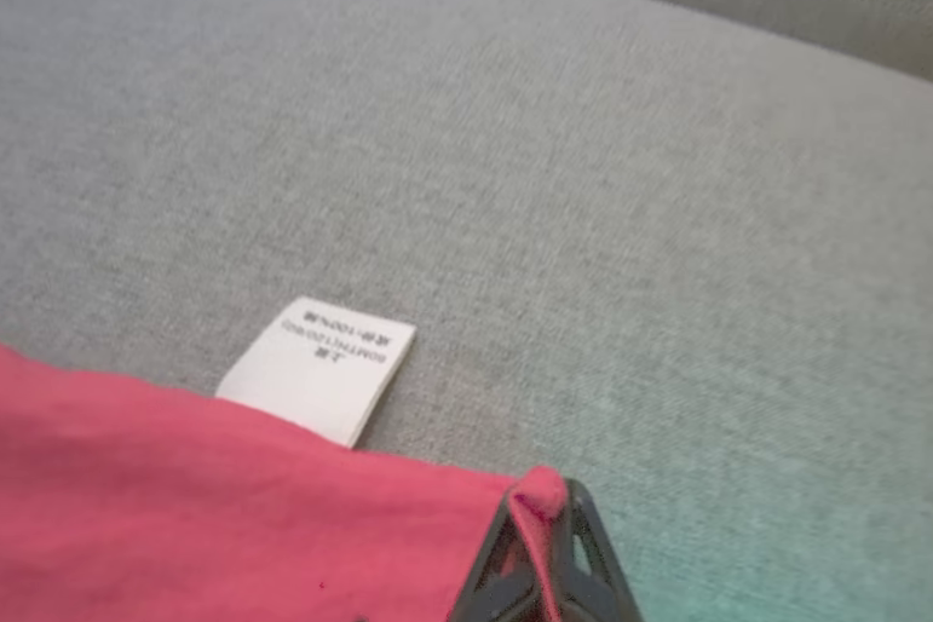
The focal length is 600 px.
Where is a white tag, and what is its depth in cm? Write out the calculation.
Position in the image: (316, 369)
Edges: (256, 339), (384, 388)
Size in pixels = √((384 − 256)² + (388 − 339)²) = 137 px
Actual size ≈ 3.0 cm
Distance = focal length × actual size ÷ size in pixels = 600 × 3.0 ÷ 137 = 13.1 cm
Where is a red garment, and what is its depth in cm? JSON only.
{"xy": [105, 587], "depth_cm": 9.3}
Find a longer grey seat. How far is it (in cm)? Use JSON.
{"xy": [800, 297], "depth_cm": 14.6}
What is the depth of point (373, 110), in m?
0.17
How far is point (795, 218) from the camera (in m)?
0.16
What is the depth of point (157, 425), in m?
0.10
